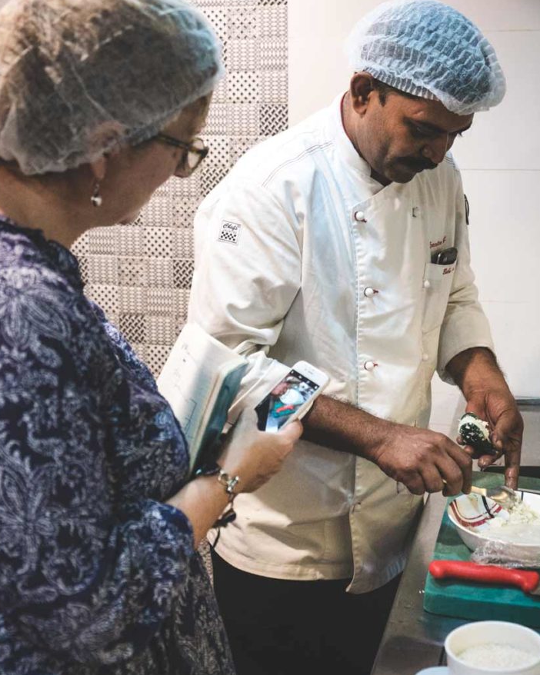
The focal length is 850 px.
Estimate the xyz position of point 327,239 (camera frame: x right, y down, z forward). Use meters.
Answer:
(0.11, -0.18, 1.56)

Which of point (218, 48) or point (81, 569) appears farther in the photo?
point (218, 48)

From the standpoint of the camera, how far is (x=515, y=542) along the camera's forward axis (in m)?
1.31

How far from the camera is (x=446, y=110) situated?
149cm

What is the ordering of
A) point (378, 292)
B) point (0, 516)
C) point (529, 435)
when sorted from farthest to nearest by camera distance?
1. point (529, 435)
2. point (378, 292)
3. point (0, 516)

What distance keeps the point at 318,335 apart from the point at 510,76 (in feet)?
3.58

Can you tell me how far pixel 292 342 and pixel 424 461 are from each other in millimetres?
344

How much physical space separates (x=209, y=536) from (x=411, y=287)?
3.06ft

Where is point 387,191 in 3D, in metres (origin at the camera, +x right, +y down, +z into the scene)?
(0.22, -0.28, 1.61)

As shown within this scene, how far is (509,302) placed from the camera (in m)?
2.35

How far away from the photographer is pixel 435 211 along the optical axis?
1.74m

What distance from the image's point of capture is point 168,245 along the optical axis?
258 cm

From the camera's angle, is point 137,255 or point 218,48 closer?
point 218,48

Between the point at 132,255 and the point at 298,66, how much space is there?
29.5 inches

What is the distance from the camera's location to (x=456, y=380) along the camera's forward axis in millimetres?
1839

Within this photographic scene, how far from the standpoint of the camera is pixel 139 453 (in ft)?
3.05

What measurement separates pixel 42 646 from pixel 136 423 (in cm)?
25

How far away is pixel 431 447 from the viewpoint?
4.54ft

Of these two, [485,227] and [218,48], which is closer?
[218,48]

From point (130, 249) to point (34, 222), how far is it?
5.74ft

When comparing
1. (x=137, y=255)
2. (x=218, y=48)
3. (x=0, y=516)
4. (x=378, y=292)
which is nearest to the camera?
(x=0, y=516)

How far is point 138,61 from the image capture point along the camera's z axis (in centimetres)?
86

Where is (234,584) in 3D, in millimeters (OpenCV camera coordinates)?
(-72, 496, 1701)
